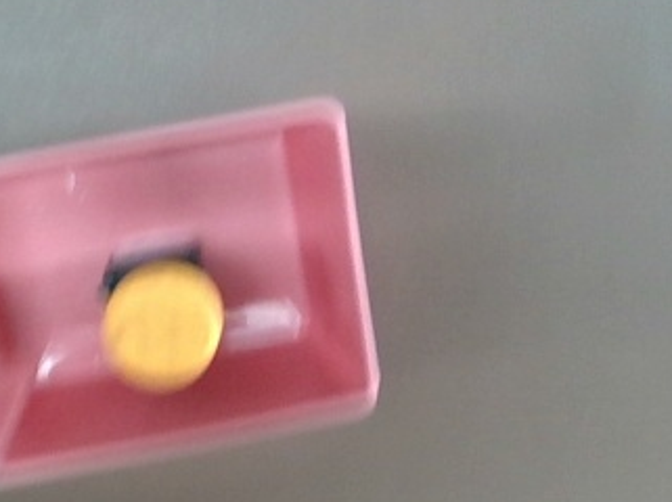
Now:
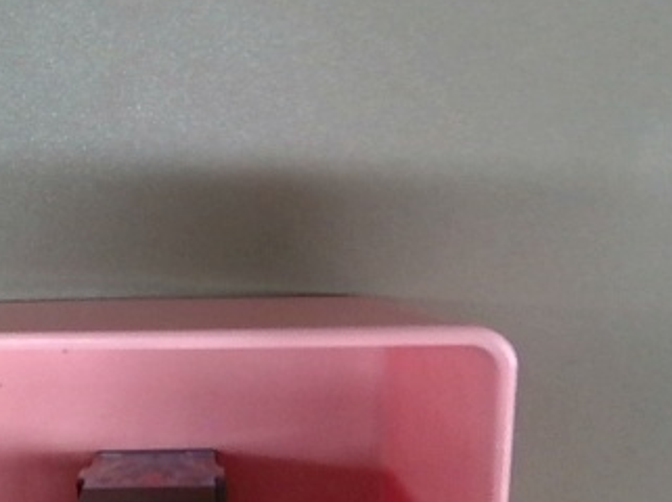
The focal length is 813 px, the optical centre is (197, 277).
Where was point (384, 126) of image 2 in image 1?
[259, 9]
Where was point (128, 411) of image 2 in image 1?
[128, 220]
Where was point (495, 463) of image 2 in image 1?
[343, 180]
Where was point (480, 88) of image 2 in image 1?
out of view
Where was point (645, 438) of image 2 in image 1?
[455, 184]
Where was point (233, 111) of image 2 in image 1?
[163, 14]
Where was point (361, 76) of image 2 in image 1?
out of view
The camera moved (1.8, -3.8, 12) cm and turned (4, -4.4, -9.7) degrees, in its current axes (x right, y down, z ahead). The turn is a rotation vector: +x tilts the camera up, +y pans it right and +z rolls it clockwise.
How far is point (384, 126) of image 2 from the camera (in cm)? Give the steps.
Match in image 1: (259, 9)
Lens distortion: small
With the camera's turn undone = (259, 9) rotated by (-4, 4.4, 9.7) degrees = (359, 87)
Parallax in y = 87 - 126 = -39 px
Pixels from centre = 87 - 277 = -190 px
Depth = (focal length · move down - pixels from centre · move ahead) / parallax = (813 · (-3.8) - (-190) · 12) / (-39) = (-3089.4 - (-2280)) / (-39) = -809.4 / (-39) = 20.8 cm
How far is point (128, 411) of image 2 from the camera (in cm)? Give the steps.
Match in image 1: (128, 220)
Lens distortion: small
With the camera's turn undone = (128, 220) rotated by (-4, 4.4, 9.7) degrees = (196, 271)
Parallax in y = 271 - 411 = -140 px
Pixels from centre = 271 - 277 = -6 px
Depth = (focal length · move down - pixels from centre · move ahead) / parallax = (813 · (-3.8) - (-6) · 12) / (-140) = (-3089.4 - (-72)) / (-140) = -3017.4 / (-140) = 21.6 cm
